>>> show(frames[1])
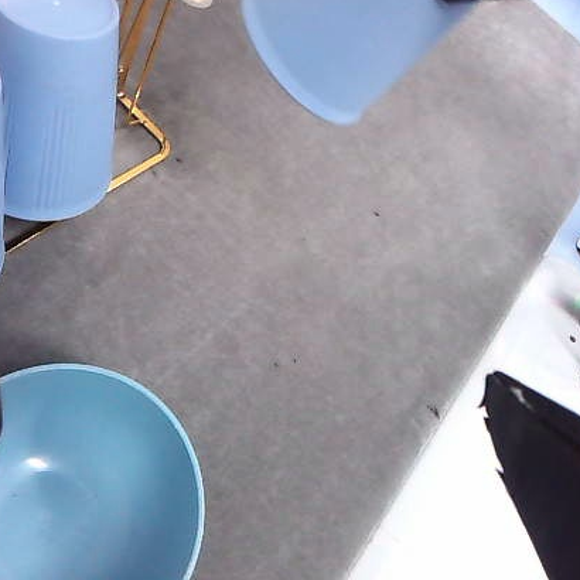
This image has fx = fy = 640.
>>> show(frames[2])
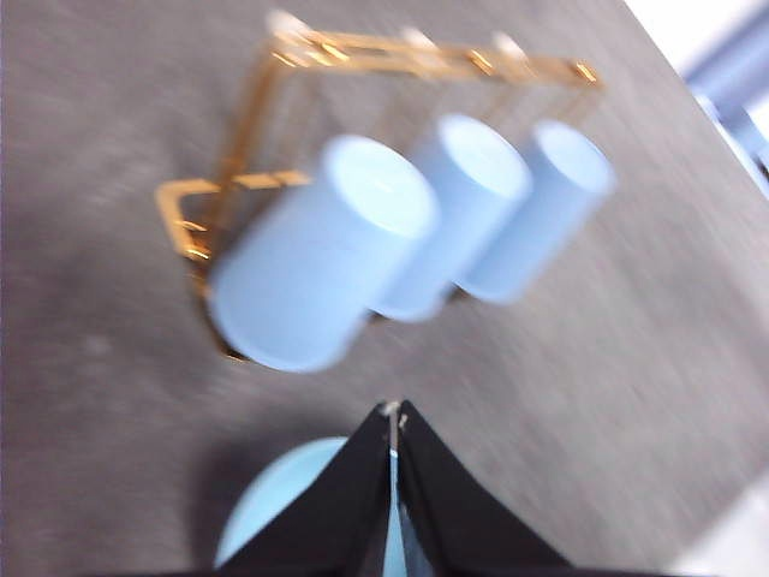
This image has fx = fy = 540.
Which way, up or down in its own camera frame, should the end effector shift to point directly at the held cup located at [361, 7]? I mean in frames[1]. Up
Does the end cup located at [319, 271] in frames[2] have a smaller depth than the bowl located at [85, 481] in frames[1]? Yes
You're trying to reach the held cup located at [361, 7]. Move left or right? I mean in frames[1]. Right
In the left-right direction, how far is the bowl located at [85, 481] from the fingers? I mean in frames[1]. Left 7.8 centimeters
